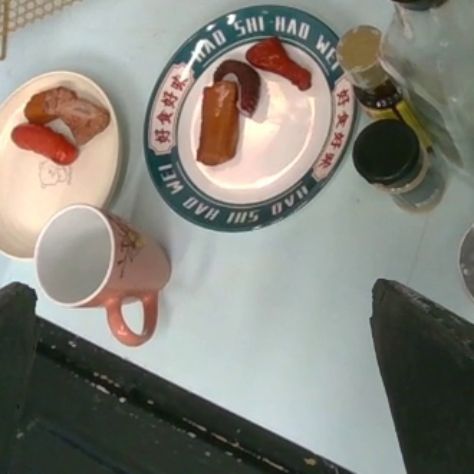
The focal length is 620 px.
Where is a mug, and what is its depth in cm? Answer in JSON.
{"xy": [91, 250], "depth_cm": 51.6}
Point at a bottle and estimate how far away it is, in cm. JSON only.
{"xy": [456, 53], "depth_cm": 26.4}
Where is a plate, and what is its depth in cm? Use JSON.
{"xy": [236, 197], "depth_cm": 53.0}
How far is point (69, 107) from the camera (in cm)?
62.9
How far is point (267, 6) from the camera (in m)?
0.54
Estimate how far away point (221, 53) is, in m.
0.56
